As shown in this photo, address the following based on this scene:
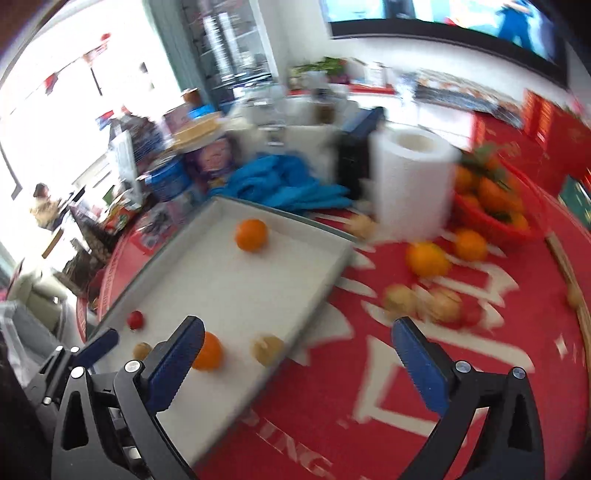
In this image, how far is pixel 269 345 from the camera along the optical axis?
15.8 centimetres

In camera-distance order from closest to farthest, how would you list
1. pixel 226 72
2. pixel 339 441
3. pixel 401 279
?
pixel 339 441, pixel 401 279, pixel 226 72

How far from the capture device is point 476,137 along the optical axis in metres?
0.86

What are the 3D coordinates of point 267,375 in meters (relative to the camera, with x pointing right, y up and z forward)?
(-0.021, -0.083, 0.138)

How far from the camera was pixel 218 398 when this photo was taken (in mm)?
155

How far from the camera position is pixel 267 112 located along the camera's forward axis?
9.07 inches

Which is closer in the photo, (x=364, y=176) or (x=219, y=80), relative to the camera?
(x=364, y=176)

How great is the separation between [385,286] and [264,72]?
82.42 inches

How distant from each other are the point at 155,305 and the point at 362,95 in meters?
1.62

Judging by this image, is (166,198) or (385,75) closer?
(166,198)

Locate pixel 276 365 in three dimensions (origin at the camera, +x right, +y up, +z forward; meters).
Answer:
(-0.015, -0.080, 0.147)

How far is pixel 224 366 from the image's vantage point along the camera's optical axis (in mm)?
174

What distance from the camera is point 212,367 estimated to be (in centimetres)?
16.4

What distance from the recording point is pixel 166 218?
32.7 centimetres

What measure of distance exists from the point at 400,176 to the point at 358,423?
199 mm

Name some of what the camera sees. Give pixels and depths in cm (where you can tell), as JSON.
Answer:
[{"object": "small brown fruit", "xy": [142, 349]}, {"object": "blue cloth", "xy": [288, 185], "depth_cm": 27.7}, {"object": "orange", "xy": [251, 235], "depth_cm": 23.8}, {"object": "can", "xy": [174, 181], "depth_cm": 25.6}, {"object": "paper roll", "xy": [410, 185], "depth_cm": 17.3}]

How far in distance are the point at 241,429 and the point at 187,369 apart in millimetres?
103

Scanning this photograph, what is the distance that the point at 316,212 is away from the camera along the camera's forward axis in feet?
0.91
